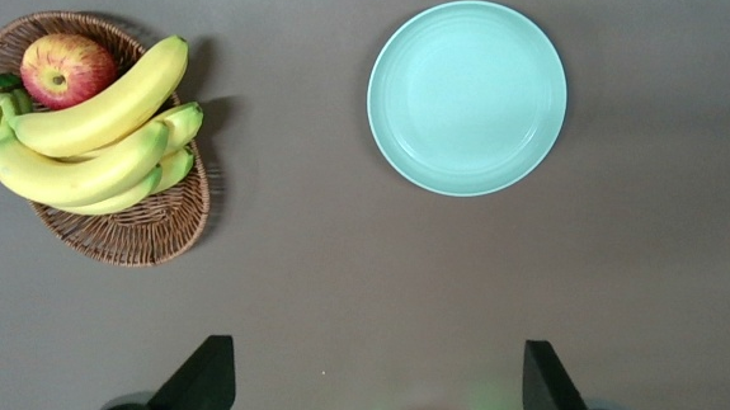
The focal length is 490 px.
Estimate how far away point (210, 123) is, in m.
0.534
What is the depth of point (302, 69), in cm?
51.0
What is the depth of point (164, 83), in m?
0.452
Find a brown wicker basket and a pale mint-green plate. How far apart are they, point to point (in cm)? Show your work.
Brown wicker basket: at (156, 230), depth ≈ 57.1 cm
Pale mint-green plate: at (466, 94), depth ≈ 51.3 cm
Gap across the image ≈ 38.4 cm
Depth gap = 57.1 − 51.3 = 5.8 cm
Total distance = √(gap across the image² + depth gap²) = √(38.4² + 5.8²) = 38.8 cm
